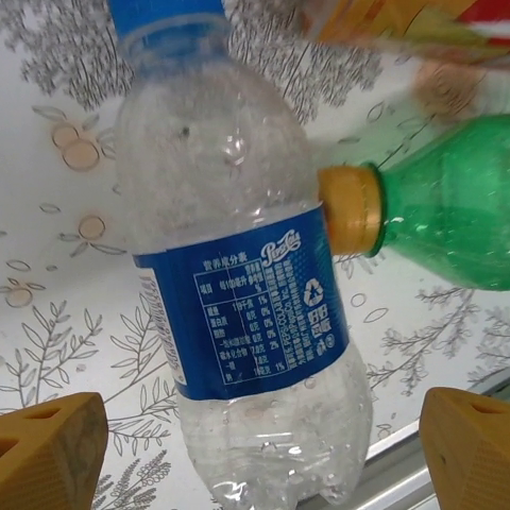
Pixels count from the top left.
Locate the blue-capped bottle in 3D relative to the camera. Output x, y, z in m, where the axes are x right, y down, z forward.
-0.009, -0.019, 0.100
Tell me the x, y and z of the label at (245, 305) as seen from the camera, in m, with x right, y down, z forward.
-0.002, 0.012, 0.101
